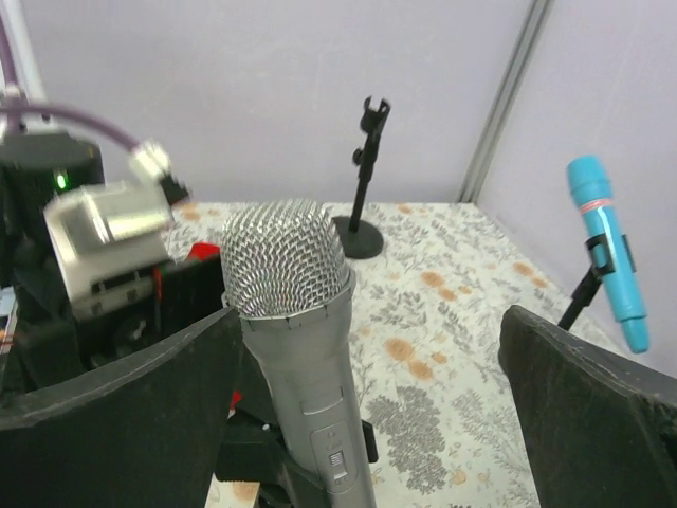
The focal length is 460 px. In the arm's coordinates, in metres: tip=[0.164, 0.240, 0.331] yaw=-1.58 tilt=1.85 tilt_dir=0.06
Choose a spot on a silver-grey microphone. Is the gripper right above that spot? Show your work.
Silver-grey microphone: at (289, 275)
Where the gripper would land: (334, 448)
Error right in the image: about -0.028 m
Error up in the image: about 0.009 m
Image right, in the arm's axes = (cos(yaw), sin(yaw)) = (cos(-1.58), sin(-1.58)) = (-0.009, -1.000)
Image up, in the arm's axes = (-sin(yaw), cos(yaw)) = (1.000, -0.009)
Move = error right * image right + error up * image up = -0.028 * (-0.009, -1.000) + 0.009 * (1.000, -0.009) = (0.009, 0.028) m
Target = tip + move = (0.164, 0.240) + (0.009, 0.028) = (0.173, 0.268) m
Distance to move = sqrt(0.009^2 + 0.028^2) = 0.029 m
Lined up (within 0.02 m)? 0.029 >= 0.02, so no
